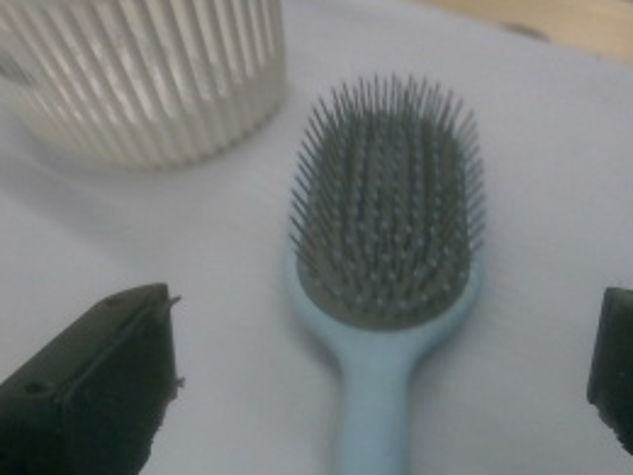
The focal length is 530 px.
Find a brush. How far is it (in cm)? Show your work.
Location: (388, 196)
Edges: (305, 320), (458, 327)
Size in pixels = √((458 - 305)² + (327 - 320)²) = 153 px
Real size ≈ 5.2 cm
Depth = focal length × real size / size in pixels = 530 × 5.2 / 153 = 18.0 cm
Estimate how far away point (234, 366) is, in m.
0.192
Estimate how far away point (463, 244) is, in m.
0.183
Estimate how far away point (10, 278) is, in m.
0.219
